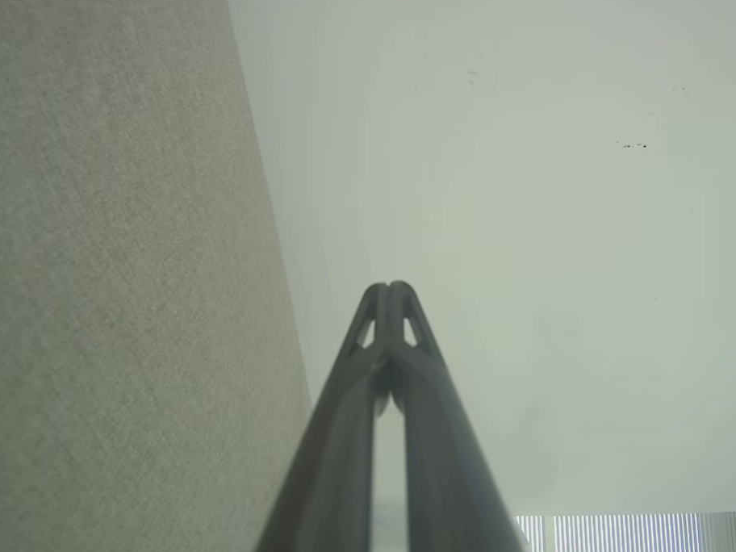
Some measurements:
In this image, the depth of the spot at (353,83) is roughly 55 centimeters.
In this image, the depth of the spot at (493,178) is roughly 61 centimeters.
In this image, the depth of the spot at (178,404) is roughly 25 centimeters.
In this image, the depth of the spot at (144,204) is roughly 22 centimeters.
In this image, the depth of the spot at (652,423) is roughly 85 centimeters.
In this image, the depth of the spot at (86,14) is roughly 18 centimeters.
